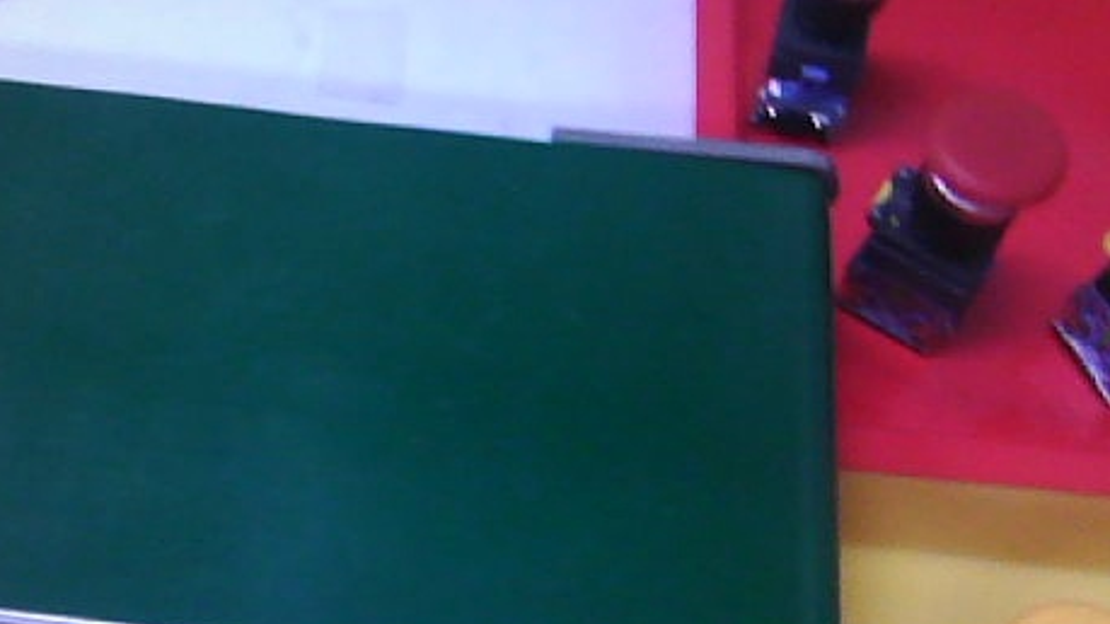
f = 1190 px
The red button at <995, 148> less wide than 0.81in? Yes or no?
No.
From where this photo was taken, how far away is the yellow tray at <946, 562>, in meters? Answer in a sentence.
In this image, the depth of the yellow tray at <946, 562> is roughly 0.355m.
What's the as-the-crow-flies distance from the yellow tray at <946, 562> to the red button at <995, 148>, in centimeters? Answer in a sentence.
The direct distance between the yellow tray at <946, 562> and the red button at <995, 148> works out to 11.8cm.
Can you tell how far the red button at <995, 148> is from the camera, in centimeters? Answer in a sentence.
The distance from the camera to the red button at <995, 148> is 32.4cm.
